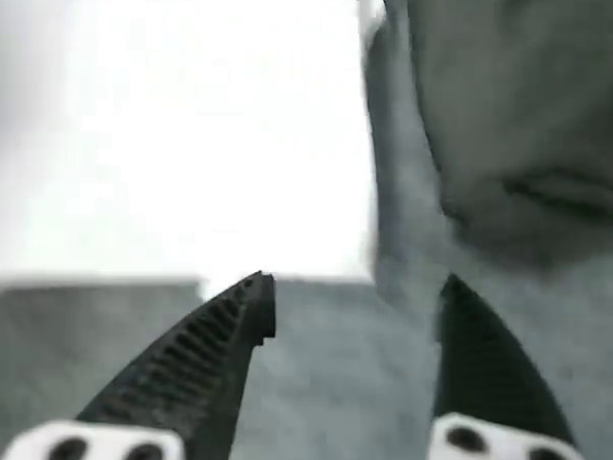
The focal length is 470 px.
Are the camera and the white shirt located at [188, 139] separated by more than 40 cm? No
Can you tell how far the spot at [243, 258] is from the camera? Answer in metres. Approx. 0.189 m
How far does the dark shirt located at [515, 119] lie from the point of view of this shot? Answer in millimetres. Approx. 162 mm
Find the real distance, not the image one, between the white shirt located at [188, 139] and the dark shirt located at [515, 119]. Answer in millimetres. Approx. 125 mm
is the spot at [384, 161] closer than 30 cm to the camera Yes
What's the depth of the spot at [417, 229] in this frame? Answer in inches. Approx. 7.5 in
